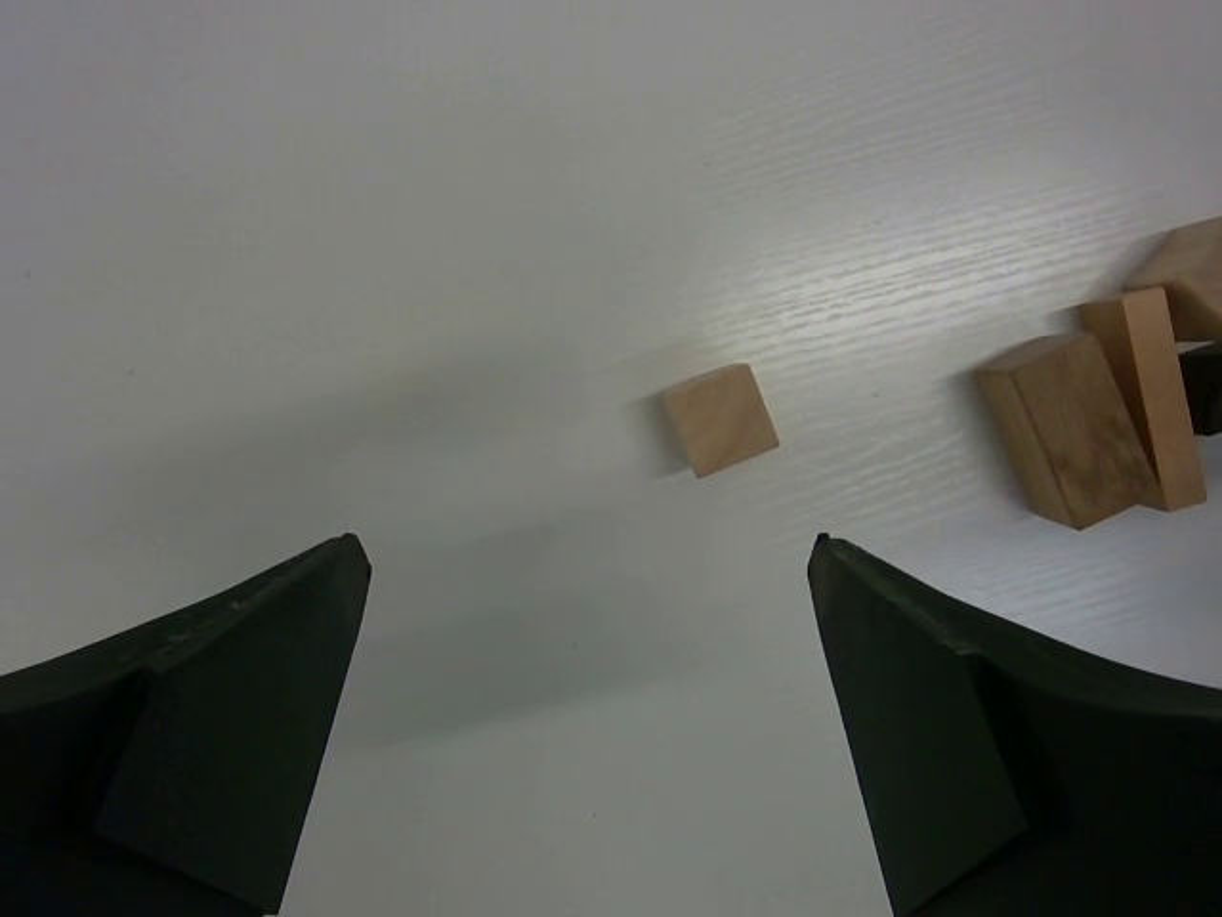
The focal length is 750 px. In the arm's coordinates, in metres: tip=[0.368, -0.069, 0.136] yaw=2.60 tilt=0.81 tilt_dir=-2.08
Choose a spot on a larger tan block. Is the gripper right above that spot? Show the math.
Larger tan block: pixel (1075, 449)
Going straight down, the gripper lands at: (611, 488)
Error right in the picture ≈ 0.155 m
Error up in the picture ≈ 0.015 m
Picture right, in the arm's axes = (cos(yaw), sin(yaw)) = (cos(2.60), sin(2.60)) = (-0.857, 0.516)
Picture up, in the arm's axes = (-sin(yaw), cos(yaw)) = (-0.516, -0.857)
Move = error right · picture right + error up · picture up = 0.155 · (-0.857, 0.516) + 0.015 · (-0.516, -0.857) = (-0.141, 0.067) m
New position = tip + move = (0.368, -0.069) + (-0.141, 0.067) = (0.227, -0.002) m
Distance to move = √((-0.141)² + 0.067²) = 0.156 m
Lined up (within 0.02 m)? 0.156 ≥ 0.02, so no
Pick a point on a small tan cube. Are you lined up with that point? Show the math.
Small tan cube: pixel (718, 411)
Going straight down, the gripper lands at: (611, 488)
Error right in the picture ≈ 0.037 m
Error up in the picture ≈ 0.028 m
Picture right, in the arm's axes = (cos(yaw), sin(yaw)) = (cos(2.60), sin(2.60)) = (-0.857, 0.516)
Picture up, in the arm's axes = (-sin(yaw), cos(yaw)) = (-0.516, -0.857)
Move = error right · picture right + error up · picture up = 0.037 · (-0.857, 0.516) + 0.028 · (-0.516, -0.857) = (-0.046, -0.005) m
New position = tip + move = (0.368, -0.069) + (-0.046, -0.005) = (0.322, -0.074) m
Distance to move = √((-0.046)² + (-0.005)²) = 0.046 m
Lined up (within 0.02 m)? 0.046 ≥ 0.02, so no
